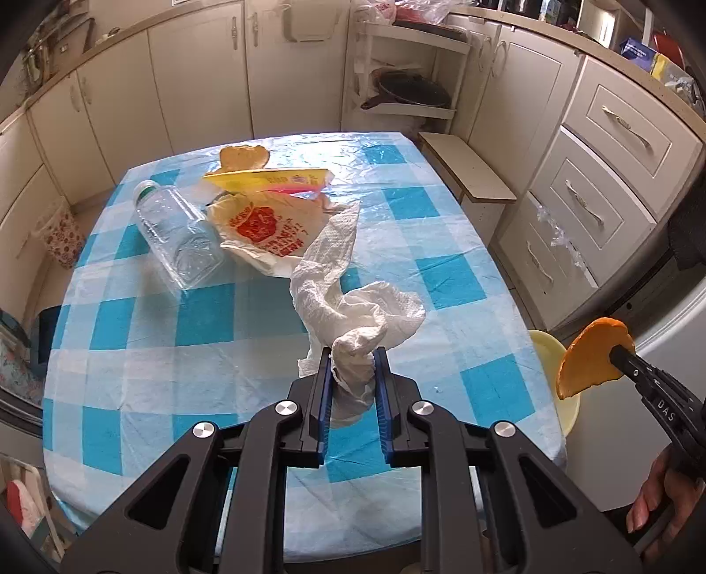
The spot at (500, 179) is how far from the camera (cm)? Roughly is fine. I'd say 70 centimetres.
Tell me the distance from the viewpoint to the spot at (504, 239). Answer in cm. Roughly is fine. I'd estimate 74 centimetres.
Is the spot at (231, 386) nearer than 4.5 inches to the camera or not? No.
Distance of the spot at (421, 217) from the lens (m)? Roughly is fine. Depth: 0.29 metres.
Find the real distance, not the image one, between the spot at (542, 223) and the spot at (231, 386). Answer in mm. Straight line: 742 millimetres.
